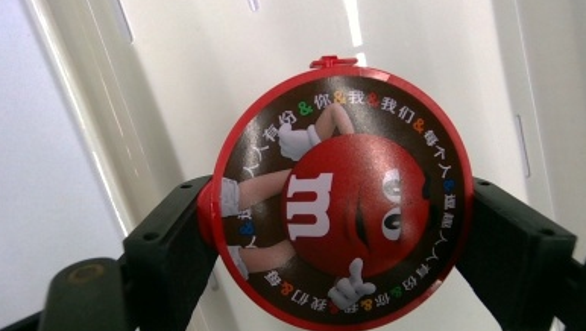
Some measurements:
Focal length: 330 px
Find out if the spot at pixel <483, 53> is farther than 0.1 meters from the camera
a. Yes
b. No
a
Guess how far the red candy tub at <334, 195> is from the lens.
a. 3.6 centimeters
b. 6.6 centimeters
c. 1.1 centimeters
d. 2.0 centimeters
b
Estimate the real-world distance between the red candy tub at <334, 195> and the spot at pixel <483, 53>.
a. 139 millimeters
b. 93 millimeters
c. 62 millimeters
a
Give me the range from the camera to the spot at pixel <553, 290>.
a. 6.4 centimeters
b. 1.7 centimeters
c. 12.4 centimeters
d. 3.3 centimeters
a
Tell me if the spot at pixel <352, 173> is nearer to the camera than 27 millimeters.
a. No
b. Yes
a
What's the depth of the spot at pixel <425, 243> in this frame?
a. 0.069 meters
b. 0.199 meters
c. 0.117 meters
a
